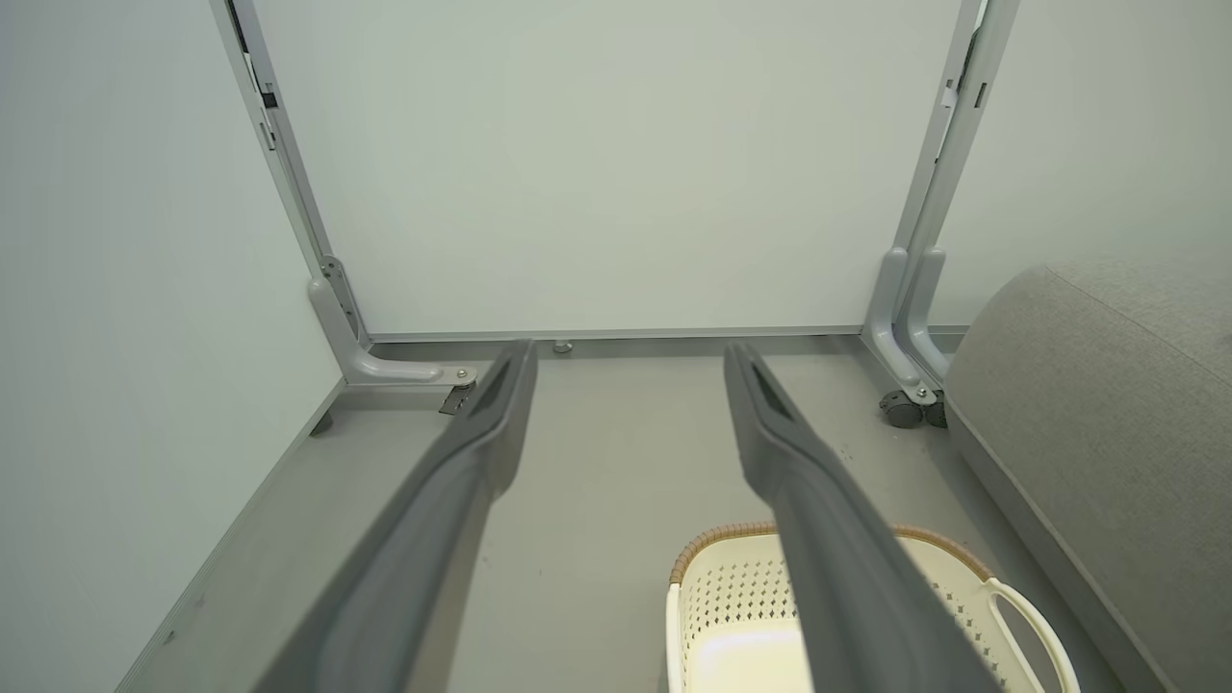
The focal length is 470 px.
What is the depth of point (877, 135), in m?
0.708
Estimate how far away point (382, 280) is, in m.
0.812
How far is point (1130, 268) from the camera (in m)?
0.494
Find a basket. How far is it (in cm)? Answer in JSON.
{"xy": [733, 622], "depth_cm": 50.1}
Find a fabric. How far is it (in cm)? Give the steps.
Position in the image: (1089, 381)
Endpoints: (1088, 263), (1088, 629)
Size in the image = 629 − 263 = 366 px
Actual size ≈ 39.0 cm
Distance = focal length × actual size / size in the image = 470 × 39.0 / 366 = 50.1 cm
